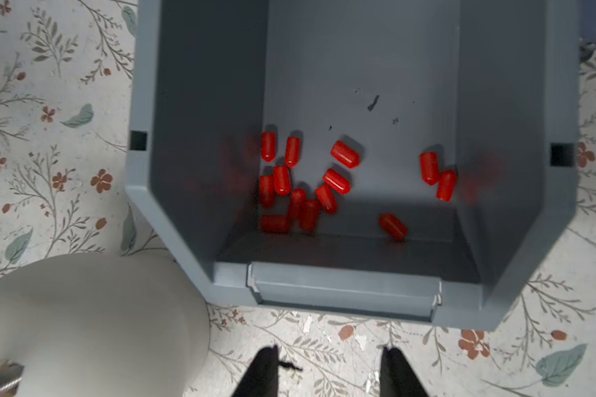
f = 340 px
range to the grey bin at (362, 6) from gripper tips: 0.205 metres
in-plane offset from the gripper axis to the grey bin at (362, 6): right: 0.018 metres, up: 0.078 metres
